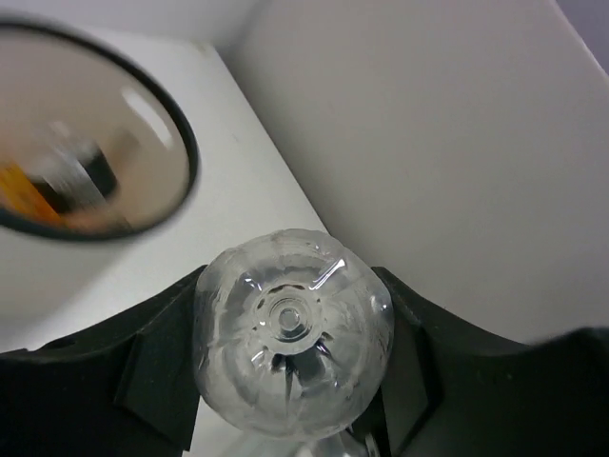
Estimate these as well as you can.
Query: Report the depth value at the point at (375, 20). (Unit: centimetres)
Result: 69.8 centimetres
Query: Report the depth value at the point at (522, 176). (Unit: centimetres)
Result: 63.7 centimetres
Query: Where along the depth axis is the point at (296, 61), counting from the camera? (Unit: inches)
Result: 32.0 inches
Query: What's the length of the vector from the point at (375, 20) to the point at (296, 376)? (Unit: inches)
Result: 29.7 inches
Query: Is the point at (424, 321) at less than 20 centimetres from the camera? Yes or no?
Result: yes
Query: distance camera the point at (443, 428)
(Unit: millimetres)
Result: 70 millimetres
